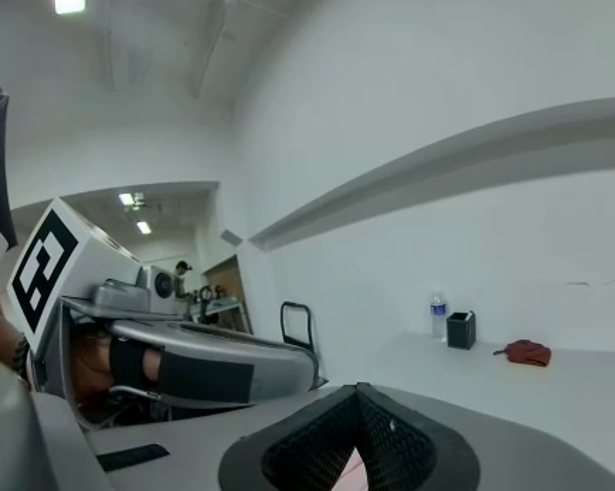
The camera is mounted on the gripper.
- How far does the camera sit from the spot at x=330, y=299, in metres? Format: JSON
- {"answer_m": 1.35}
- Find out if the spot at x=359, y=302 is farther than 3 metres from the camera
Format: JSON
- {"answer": false}
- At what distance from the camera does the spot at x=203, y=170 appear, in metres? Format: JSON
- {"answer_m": 2.15}
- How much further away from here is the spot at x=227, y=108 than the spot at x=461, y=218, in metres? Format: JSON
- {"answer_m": 1.68}
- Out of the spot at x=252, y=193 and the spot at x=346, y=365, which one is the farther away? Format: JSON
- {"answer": "spot at x=252, y=193"}
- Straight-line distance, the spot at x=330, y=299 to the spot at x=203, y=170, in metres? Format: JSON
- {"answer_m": 1.83}
